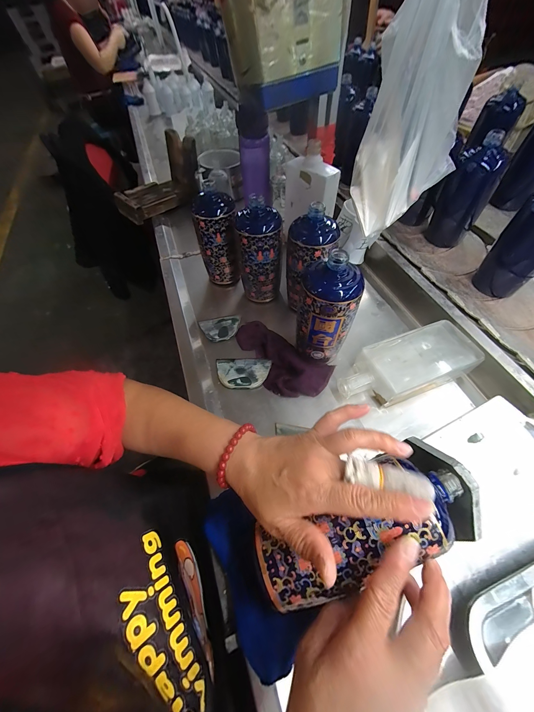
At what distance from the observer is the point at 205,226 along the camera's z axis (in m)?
0.455

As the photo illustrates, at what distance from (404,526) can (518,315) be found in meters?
0.479

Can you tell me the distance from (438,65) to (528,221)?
26.8 centimetres

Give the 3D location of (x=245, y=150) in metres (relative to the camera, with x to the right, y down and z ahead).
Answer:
(-0.051, -0.499, 0.624)

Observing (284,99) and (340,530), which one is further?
(284,99)

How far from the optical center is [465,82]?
0.984 feet

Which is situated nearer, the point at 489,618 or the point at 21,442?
the point at 21,442

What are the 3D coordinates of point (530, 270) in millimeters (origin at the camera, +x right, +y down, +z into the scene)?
(448, -146, 437)

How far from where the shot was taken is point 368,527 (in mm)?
205

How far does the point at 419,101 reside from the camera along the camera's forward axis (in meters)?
0.302

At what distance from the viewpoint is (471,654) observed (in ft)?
0.801

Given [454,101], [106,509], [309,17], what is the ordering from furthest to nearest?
[309,17] → [454,101] → [106,509]

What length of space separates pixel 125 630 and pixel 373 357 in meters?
0.395

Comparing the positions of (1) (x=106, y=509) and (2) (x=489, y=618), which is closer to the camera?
(1) (x=106, y=509)

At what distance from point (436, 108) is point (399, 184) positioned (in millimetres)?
83

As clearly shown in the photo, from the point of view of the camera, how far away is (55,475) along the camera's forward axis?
213 millimetres

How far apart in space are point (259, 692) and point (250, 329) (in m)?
0.443

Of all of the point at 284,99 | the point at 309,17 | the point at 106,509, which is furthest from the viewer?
the point at 284,99

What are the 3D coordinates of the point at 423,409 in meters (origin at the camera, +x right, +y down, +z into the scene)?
(0.243, 0.084, 0.399)

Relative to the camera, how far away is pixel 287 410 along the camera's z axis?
0.399 meters

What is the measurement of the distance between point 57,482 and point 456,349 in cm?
52.2

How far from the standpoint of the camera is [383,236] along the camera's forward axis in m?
0.578

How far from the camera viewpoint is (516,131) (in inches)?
29.79
